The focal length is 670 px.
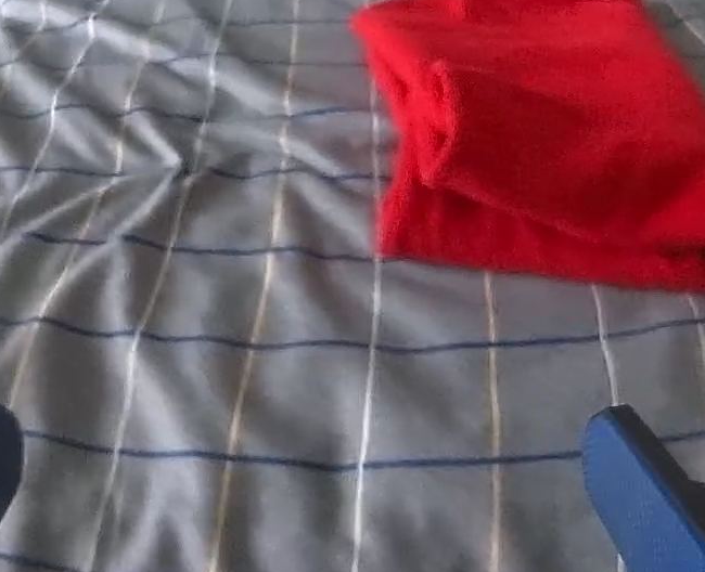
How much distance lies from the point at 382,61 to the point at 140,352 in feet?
0.650

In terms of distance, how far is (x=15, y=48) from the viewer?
0.399 meters

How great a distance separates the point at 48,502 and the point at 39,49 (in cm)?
31.3

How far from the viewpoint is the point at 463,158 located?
0.254m

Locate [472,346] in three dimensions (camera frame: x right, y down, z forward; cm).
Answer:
(4.8, 2.5, 26.8)

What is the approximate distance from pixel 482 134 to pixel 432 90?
32 mm

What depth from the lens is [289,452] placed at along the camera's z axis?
0.240 metres

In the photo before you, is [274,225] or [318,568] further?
[274,225]

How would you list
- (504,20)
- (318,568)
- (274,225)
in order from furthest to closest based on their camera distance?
(504,20) > (274,225) > (318,568)

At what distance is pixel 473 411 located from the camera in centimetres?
25.0

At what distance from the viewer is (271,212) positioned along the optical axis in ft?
1.031

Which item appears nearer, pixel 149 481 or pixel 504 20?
pixel 149 481

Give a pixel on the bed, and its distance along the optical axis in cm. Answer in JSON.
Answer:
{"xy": [199, 369], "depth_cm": 26.0}

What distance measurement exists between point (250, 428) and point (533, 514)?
4.27 inches

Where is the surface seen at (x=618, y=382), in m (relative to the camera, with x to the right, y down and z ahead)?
(0.107, 0.040, 0.254)

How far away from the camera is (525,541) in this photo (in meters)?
0.220

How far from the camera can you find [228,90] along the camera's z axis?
370 mm

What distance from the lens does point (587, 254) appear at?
0.281 metres
